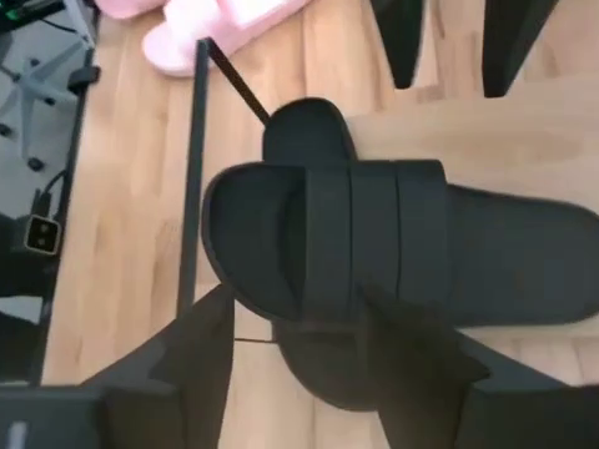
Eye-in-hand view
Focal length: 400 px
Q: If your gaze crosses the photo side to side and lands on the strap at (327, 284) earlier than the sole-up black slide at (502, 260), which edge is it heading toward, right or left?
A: right
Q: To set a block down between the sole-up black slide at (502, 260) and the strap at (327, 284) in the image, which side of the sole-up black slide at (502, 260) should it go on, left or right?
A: left
